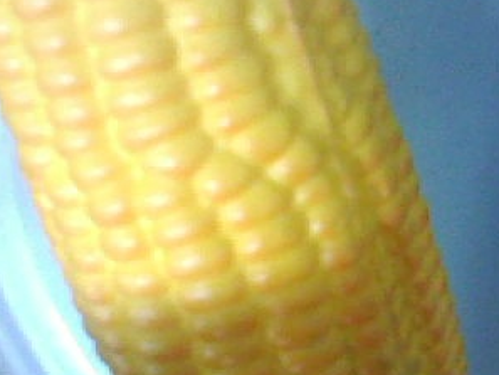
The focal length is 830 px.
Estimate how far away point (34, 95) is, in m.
0.09
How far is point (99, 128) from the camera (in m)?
0.08
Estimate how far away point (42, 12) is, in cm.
8.3
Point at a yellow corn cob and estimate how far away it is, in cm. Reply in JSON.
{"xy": [182, 69], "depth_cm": 8.2}
